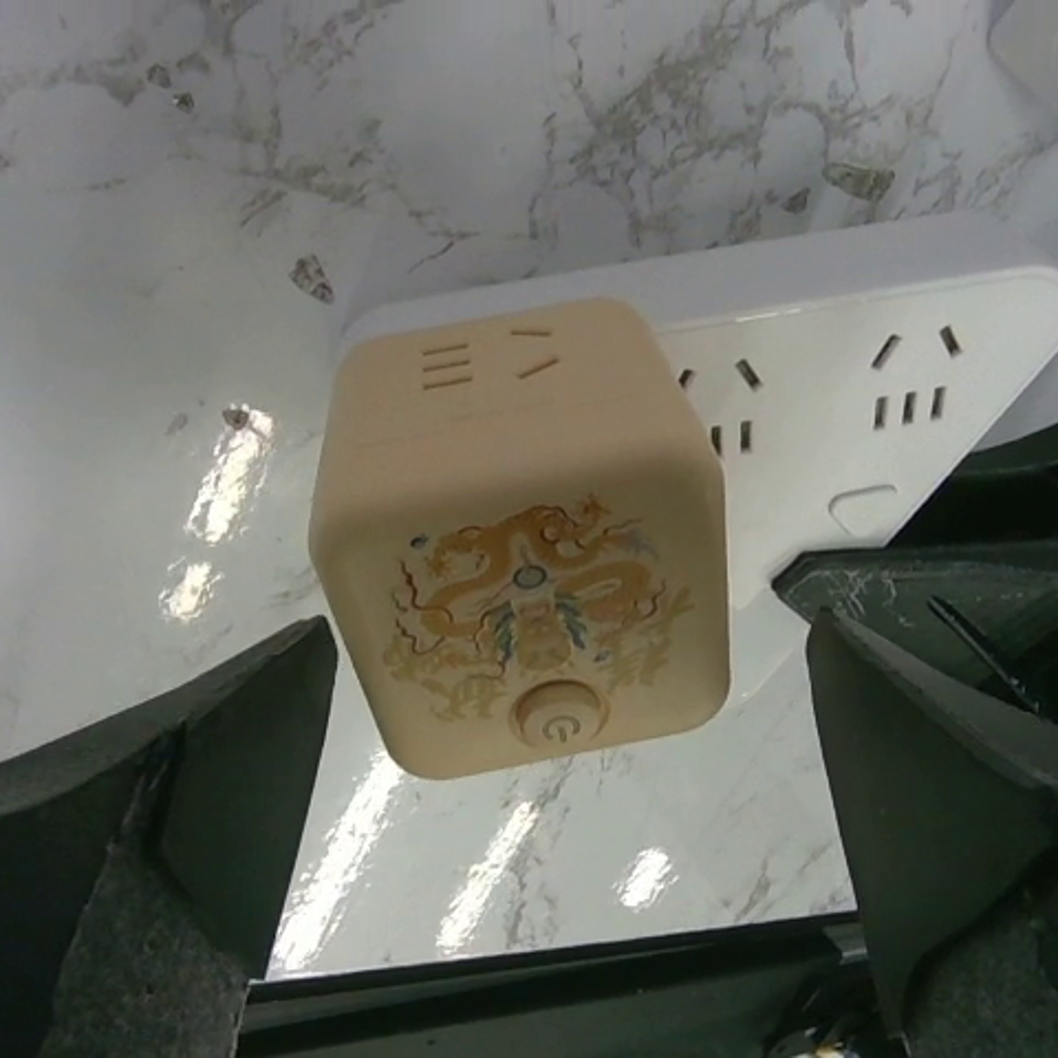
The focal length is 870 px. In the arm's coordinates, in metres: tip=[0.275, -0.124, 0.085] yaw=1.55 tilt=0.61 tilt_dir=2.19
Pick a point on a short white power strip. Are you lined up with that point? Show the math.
Short white power strip: pixel (851, 358)
Going straight down, the gripper lands at: (567, 640)
Error right in the image: about 0.069 m
Error up in the image: about 0.036 m
Image right, in the arm's axes = (cos(yaw), sin(yaw)) = (cos(1.55), sin(1.55)) = (0.021, 1.000)
Image up, in the arm's axes = (-sin(yaw), cos(yaw)) = (-1.000, 0.021)
Move = error right * image right + error up * image up = 0.069 * (0.021, 1.000) + 0.036 * (-1.000, 0.021) = (-0.035, 0.070) m
Target = tip + move = (0.275, -0.124) + (-0.035, 0.070) = (0.240, -0.054) m
Distance to move = sqrt((-0.035)^2 + 0.070^2) = 0.078 m
Lined up (within 0.02 m)? 0.078 >= 0.02, so no
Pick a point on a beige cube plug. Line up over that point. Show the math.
Beige cube plug: pixel (516, 527)
Going straight down, the gripper lands at: (567, 640)
Error right in the image: about -0.016 m
Error up in the image: about 0.035 m
Image right, in the arm's axes = (cos(yaw), sin(yaw)) = (cos(1.55), sin(1.55)) = (0.021, 1.000)
Image up, in the arm's axes = (-sin(yaw), cos(yaw)) = (-1.000, 0.021)
Move = error right * image right + error up * image up = -0.016 * (0.021, 1.000) + 0.035 * (-1.000, 0.021) = (-0.035, -0.015) m
Target = tip + move = (0.275, -0.124) + (-0.035, -0.015) = (0.240, -0.139) m
Distance to move = sqrt((-0.035)^2 + (-0.015)^2) = 0.038 m
Lined up before the move (within 0.02 m)? 0.038 >= 0.02, so no
